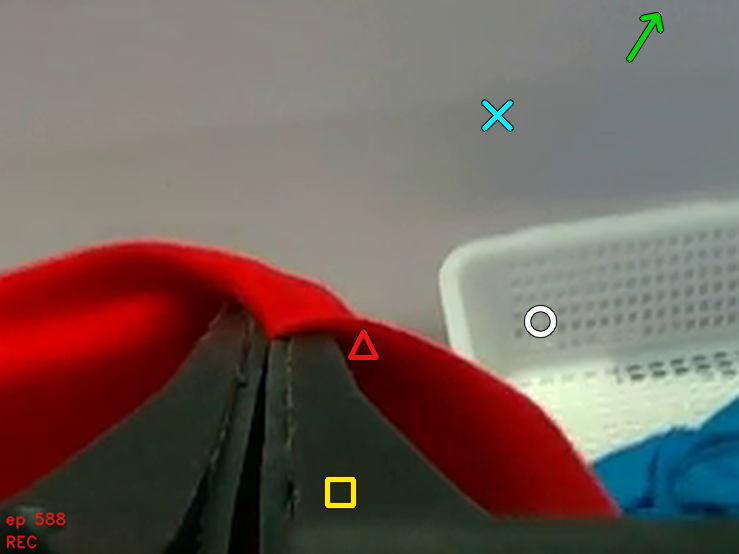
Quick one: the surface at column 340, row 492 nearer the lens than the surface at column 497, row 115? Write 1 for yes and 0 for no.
1
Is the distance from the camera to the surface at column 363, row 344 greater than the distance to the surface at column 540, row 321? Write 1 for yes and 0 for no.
0
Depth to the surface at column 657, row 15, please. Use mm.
696 mm
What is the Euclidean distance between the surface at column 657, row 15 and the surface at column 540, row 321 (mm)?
232 mm
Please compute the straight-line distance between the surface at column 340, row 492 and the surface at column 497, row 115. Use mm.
677 mm
